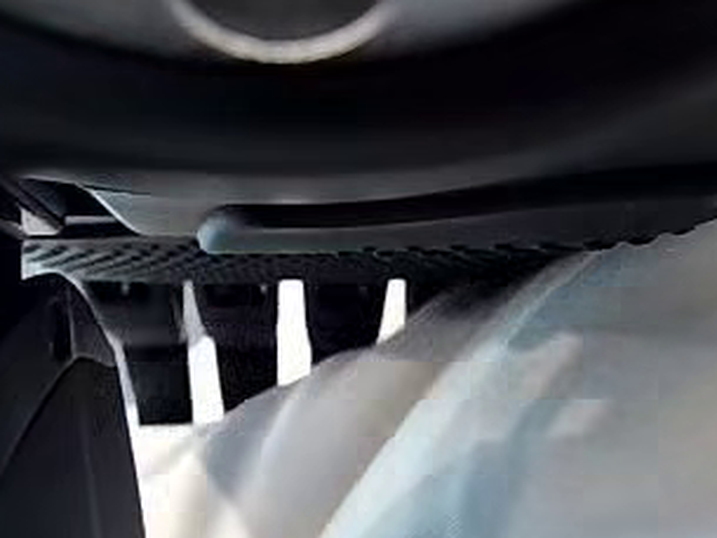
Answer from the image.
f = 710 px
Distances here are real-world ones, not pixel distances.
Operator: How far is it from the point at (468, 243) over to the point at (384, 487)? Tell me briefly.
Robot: Roughly 3.1 centimeters.
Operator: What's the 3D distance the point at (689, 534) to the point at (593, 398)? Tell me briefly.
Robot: Best guess: 1.9 centimeters.
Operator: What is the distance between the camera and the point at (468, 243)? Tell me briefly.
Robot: I'd estimate 7.6 centimeters.
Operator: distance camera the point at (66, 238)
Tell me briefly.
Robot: Roughly 7.5 centimeters from the viewpoint.
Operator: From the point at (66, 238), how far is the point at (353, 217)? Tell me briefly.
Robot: Around 3.2 centimeters, point to point.
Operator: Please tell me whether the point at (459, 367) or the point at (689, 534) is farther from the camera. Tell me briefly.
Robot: the point at (459, 367)
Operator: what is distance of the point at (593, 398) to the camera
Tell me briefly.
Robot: Roughly 8.5 centimeters.
